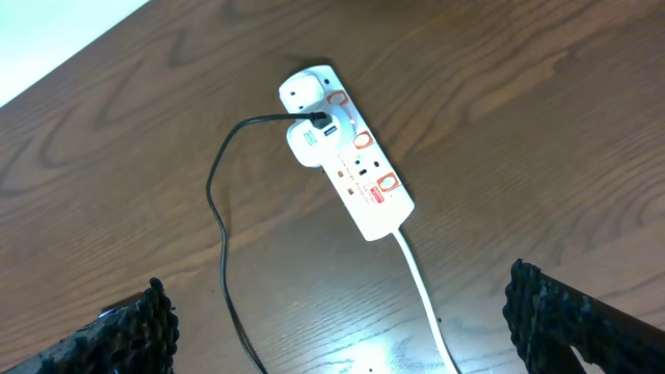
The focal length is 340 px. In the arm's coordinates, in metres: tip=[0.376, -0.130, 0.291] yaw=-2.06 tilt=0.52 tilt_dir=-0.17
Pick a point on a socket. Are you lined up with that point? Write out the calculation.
Socket: pixel (348, 166)
Going straight down, the gripper lands at: (374, 234)
Gap right in the image ≈ -0.029 m
Gap up in the image ≈ 0.073 m
Image right, in the arm's axes = (cos(yaw), sin(yaw)) = (cos(-2.06), sin(-2.06)) = (-0.470, -0.883)
Image up, in the arm's axes = (-sin(yaw), cos(yaw)) = (0.883, -0.470)
Move = gap right · image right + gap up · image up = -0.029 · (-0.470, -0.883) + 0.073 · (0.883, -0.470) = (0.078, -0.009) m
Goal = tip + move = (0.376, -0.130) + (0.078, -0.009) = (0.454, -0.139) m
Length of the move = √(0.078² + (-0.009)²) = 0.079 m
Lined up (within 0.02 m)? 0.079 ≥ 0.02, so no
